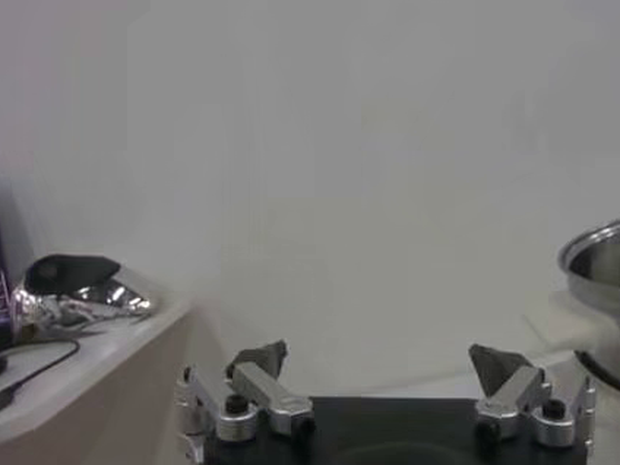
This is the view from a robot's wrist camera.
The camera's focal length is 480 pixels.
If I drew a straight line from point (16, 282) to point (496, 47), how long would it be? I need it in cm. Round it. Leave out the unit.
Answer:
79
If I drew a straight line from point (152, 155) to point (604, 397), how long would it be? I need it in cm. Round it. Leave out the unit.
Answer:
64
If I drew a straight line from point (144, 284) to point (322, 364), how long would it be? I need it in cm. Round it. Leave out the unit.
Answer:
29
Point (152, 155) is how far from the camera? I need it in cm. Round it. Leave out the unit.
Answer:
72
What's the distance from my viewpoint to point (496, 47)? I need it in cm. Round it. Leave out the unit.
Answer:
62
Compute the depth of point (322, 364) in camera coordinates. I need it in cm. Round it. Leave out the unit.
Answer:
73
